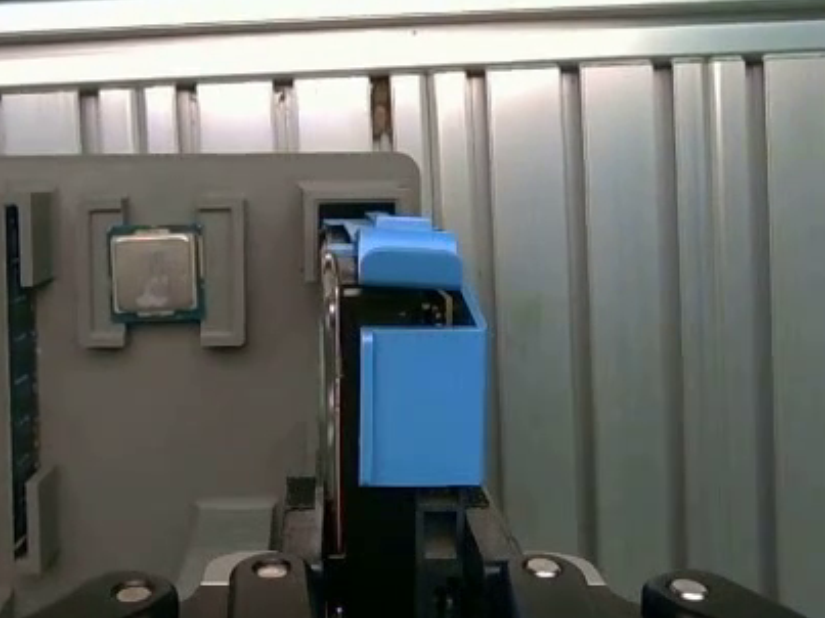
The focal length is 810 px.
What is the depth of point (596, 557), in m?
0.35
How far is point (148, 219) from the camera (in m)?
0.32
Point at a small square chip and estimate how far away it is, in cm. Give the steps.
Location: (154, 258)
Opposite edges: (154, 229), (157, 321)
Span in pixels = √((157 − 154)² + (321 − 229)²) = 92 px
Real span ≈ 3.6 cm
Depth = focal length × real span / span in pixels = 810 × 3.6 / 92 = 31.7 cm
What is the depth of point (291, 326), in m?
0.33
